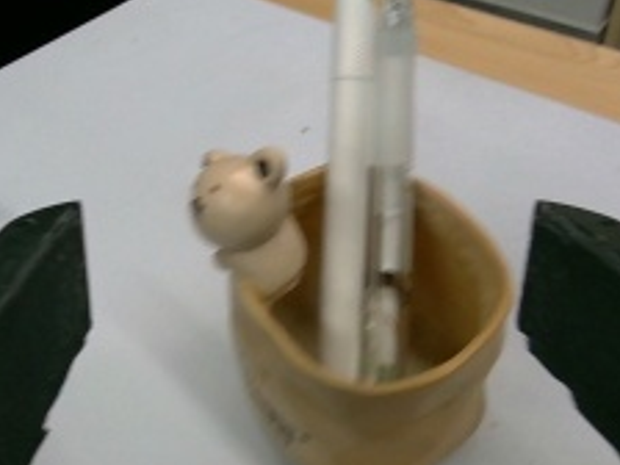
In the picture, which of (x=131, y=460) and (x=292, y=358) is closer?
(x=292, y=358)

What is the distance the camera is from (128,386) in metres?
0.23

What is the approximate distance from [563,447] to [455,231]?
3.39 inches

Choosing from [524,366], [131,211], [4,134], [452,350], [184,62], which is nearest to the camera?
[452,350]

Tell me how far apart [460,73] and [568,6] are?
117.8cm

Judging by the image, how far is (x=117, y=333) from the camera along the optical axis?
0.24 meters

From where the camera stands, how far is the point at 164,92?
35.8 centimetres

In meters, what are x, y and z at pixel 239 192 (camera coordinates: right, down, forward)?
(-0.018, -0.010, 0.149)

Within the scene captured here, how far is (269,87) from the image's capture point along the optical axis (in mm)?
354

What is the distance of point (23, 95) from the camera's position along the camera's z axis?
36.9 cm

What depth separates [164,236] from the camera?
10.97 inches

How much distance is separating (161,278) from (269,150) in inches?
5.19

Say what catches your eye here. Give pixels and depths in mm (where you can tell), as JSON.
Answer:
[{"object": "clear pen", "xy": [391, 142]}, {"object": "tan holder", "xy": [372, 375]}, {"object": "white pen", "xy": [350, 181], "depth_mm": 174}]

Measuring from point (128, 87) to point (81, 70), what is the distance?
4.5 centimetres

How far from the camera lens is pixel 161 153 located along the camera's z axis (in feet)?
1.05

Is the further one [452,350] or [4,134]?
[4,134]

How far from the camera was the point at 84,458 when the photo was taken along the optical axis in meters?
0.21

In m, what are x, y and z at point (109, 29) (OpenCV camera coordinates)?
(-0.146, -0.148, 0.418)
